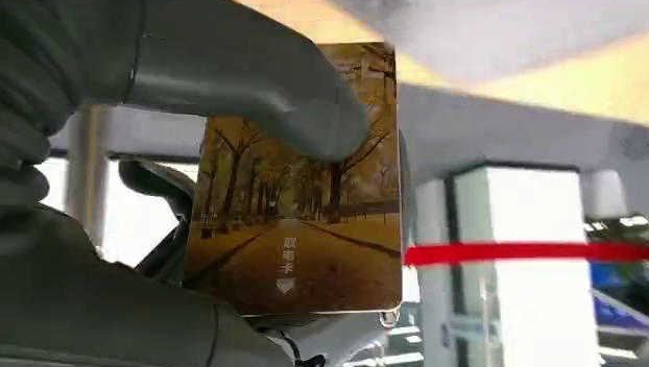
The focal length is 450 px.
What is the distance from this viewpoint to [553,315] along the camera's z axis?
3.209 meters

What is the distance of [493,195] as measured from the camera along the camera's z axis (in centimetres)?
327.3

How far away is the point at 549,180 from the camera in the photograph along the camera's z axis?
351.2cm

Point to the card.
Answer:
[297, 185]

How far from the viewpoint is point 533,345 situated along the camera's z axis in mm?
3077

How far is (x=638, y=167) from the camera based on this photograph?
1.212 metres

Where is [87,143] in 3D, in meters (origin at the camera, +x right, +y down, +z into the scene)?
(-0.437, -0.073, 0.875)

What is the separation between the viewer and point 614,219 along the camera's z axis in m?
3.815

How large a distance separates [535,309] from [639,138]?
2306mm

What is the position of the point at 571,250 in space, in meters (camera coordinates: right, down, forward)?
(0.617, 0.168, 1.076)

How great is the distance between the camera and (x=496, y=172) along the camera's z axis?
3.338 meters

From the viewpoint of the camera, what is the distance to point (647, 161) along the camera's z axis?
1.187m
